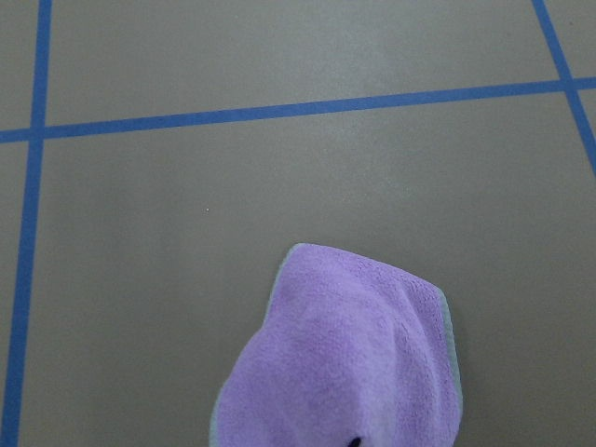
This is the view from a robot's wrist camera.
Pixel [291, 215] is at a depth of 28.9 cm.
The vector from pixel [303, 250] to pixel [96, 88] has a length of 19.6 cm.
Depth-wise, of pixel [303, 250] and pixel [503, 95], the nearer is pixel [303, 250].
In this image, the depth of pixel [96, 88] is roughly 31.5 cm.
